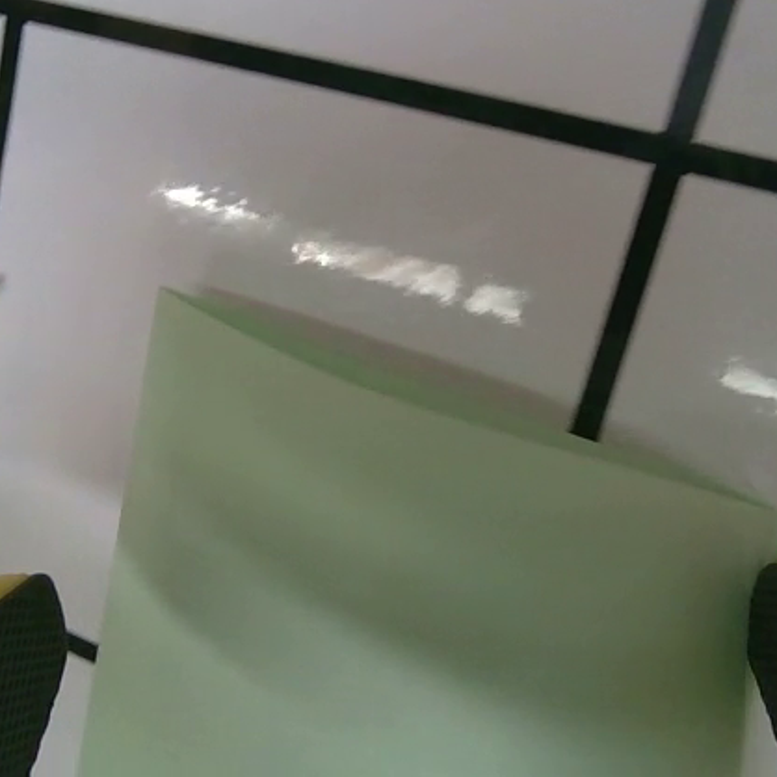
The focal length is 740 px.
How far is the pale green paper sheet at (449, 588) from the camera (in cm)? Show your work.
Real size ≈ 9.3 cm
Edges: (121, 533), (742, 637)
Apparent size = √((742 - 121)² + (637 - 533)²) = 630 px
Distance from the camera = focal length × real size / apparent size = 740 × 9.3 / 630 = 10.9 cm
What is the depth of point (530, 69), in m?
0.094
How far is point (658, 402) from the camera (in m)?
0.094
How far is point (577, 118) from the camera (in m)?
0.093
